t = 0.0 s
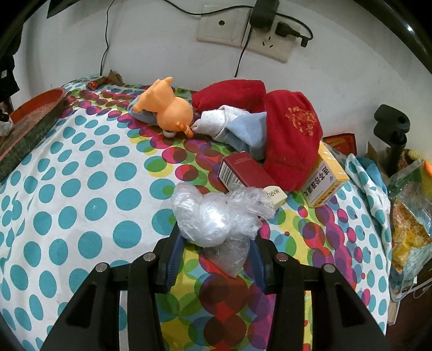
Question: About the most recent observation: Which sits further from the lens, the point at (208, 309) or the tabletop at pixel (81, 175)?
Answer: Looks like the tabletop at pixel (81, 175).

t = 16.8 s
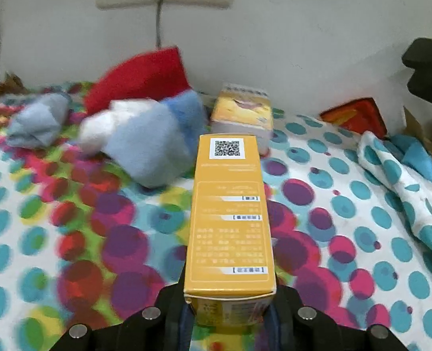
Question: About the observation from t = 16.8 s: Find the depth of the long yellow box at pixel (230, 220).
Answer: Maybe 9.1 cm.

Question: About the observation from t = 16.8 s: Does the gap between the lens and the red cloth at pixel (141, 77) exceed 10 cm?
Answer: yes

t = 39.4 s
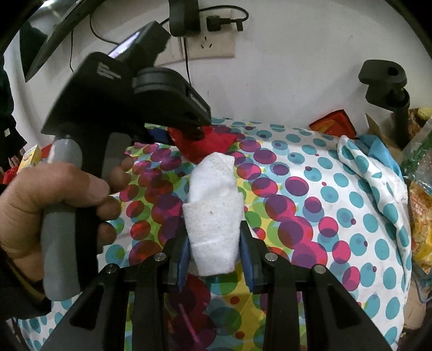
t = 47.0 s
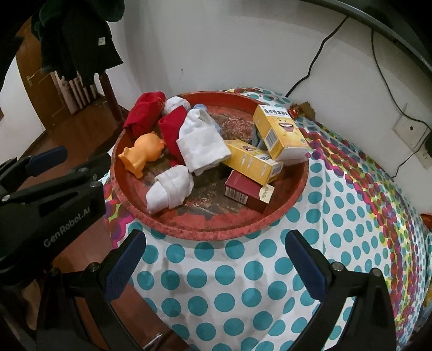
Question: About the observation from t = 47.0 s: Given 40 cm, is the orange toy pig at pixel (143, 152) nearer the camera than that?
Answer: yes

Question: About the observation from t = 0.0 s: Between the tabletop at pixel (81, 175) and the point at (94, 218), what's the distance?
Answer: My estimate is 6.0 cm.

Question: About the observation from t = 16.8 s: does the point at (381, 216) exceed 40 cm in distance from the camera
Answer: no

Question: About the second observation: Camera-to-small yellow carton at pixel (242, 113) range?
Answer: Estimated at 21.2 cm.

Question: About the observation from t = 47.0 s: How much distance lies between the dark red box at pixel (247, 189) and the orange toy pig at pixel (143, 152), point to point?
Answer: Somewhere around 16.4 cm.

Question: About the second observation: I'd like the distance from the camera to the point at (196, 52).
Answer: The depth is 27.1 cm.

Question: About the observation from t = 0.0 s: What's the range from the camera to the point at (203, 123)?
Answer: It's about 18.6 cm away.

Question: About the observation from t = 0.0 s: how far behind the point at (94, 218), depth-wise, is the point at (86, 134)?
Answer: Approximately 6.5 cm.

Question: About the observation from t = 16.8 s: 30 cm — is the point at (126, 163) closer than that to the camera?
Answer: yes

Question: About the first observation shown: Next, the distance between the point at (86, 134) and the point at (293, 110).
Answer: ~26.5 cm

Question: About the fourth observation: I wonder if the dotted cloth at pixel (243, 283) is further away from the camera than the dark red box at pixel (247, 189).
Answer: no

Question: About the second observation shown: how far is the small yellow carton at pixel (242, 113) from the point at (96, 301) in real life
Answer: The distance is about 18.3 cm.

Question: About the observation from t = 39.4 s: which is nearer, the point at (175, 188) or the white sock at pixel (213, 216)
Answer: It's the white sock at pixel (213, 216).

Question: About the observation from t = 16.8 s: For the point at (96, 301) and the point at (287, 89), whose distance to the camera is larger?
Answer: Probably the point at (287, 89).

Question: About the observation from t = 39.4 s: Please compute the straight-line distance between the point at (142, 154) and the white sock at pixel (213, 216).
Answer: Close to 19.3 cm.

